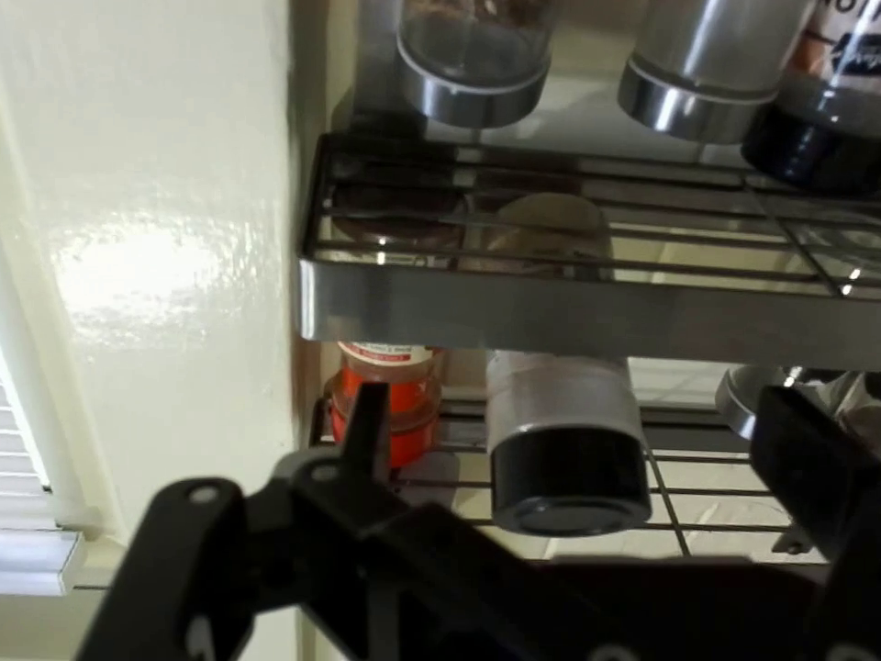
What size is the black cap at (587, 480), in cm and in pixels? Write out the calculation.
Actual span ≈ 4.1 cm
Edges: (492, 487), (646, 476)
Span in the image = √((646 − 492)² + (487 − 476)²) = 154 px
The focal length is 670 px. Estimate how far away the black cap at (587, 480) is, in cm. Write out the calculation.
Depth = focal length × actual span ÷ span in the image = 670 × 4.1 ÷ 154 = 17.8 cm
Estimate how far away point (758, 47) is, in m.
0.183
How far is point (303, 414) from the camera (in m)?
0.292
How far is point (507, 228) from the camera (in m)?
0.198
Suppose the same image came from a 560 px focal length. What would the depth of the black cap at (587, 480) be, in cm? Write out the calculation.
Depth = focal length × actual span ÷ span in the image = 560 × 4.1 ÷ 154 = 14.9 cm
